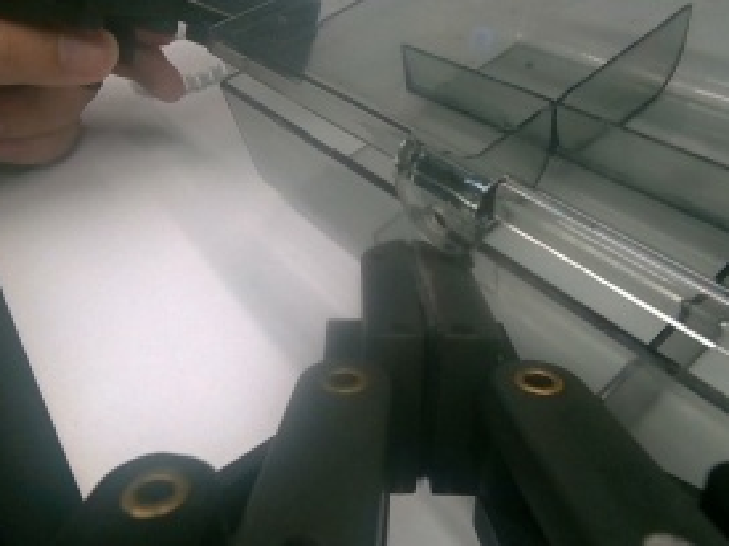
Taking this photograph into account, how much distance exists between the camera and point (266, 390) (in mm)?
140

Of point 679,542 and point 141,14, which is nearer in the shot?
point 679,542

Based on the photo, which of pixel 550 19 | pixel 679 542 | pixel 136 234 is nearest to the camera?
pixel 679 542

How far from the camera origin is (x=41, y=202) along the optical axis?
0.217m

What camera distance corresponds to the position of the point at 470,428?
0.253 feet

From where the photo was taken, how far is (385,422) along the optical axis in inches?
2.54

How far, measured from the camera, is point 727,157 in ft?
0.512

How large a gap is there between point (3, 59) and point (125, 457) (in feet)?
0.413

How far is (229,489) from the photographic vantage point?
2.38 inches

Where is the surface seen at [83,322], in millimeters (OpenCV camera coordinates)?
(-84, 15, 170)

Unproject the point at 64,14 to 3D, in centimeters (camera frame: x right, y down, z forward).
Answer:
(-8.6, -7.4, 16.4)

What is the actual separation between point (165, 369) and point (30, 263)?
80mm

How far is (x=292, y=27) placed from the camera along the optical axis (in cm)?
16.5

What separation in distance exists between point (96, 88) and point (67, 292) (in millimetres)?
86

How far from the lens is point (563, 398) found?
0.067m

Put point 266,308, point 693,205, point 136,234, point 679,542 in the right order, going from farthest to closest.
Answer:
point 136,234 → point 266,308 → point 693,205 → point 679,542

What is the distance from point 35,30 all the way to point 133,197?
0.198ft

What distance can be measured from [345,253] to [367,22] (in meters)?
0.071

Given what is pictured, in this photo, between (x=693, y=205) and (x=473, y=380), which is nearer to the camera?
(x=473, y=380)

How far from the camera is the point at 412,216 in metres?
0.100

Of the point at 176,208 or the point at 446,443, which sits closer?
the point at 446,443

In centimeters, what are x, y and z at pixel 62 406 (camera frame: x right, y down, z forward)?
(-8.0, 3.5, 15.1)

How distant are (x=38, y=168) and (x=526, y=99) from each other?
194 millimetres
